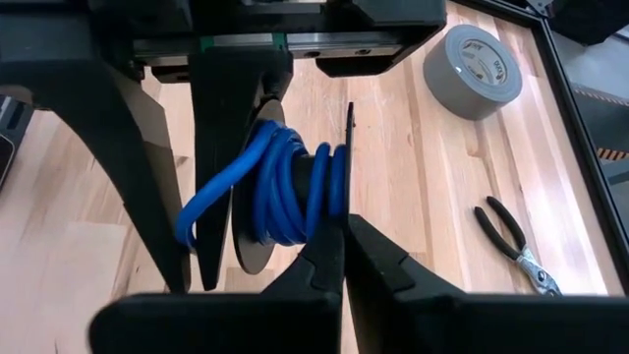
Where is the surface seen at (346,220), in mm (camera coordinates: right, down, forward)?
(10, 13, 95)

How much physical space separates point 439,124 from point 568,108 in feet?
0.955

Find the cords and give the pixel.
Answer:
(285, 187)

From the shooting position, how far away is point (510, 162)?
1.525ft

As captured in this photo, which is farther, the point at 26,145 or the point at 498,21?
the point at 498,21

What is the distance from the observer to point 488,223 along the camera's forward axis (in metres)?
0.400

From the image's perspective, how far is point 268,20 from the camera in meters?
0.102

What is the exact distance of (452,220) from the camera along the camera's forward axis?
394 mm

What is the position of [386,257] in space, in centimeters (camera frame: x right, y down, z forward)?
(1.7, 1.9, 7.3)

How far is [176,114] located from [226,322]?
1.113ft

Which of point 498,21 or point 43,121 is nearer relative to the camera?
point 43,121

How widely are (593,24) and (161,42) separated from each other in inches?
121.21

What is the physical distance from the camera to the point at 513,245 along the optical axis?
1.328 ft

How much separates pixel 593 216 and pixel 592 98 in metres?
2.241

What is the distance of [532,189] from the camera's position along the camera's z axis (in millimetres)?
457

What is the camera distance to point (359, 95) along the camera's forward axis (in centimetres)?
42.4

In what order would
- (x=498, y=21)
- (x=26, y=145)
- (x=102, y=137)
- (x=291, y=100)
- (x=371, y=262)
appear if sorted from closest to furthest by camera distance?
(x=371, y=262) < (x=102, y=137) < (x=26, y=145) < (x=291, y=100) < (x=498, y=21)

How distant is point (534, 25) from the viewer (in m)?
0.621
